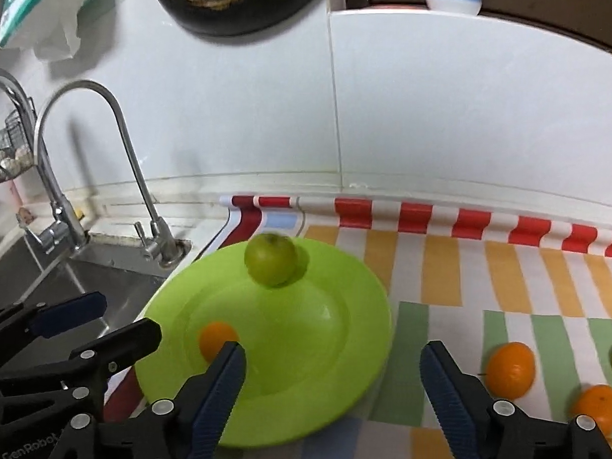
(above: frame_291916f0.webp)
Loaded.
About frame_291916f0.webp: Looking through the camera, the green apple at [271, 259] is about 27.9 cm away.
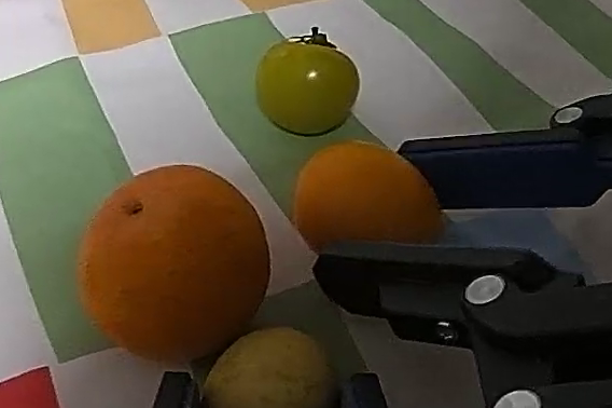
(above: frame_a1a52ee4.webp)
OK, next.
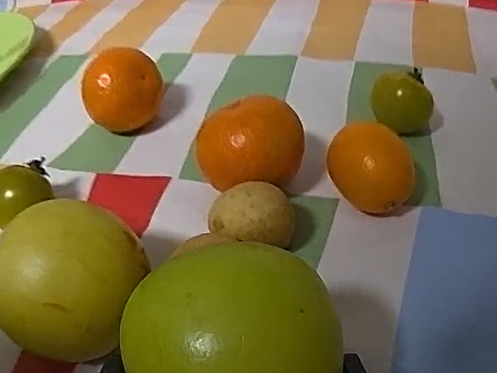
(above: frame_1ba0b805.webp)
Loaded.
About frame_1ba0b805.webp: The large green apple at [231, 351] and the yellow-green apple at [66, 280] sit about 5.8 cm from each other.
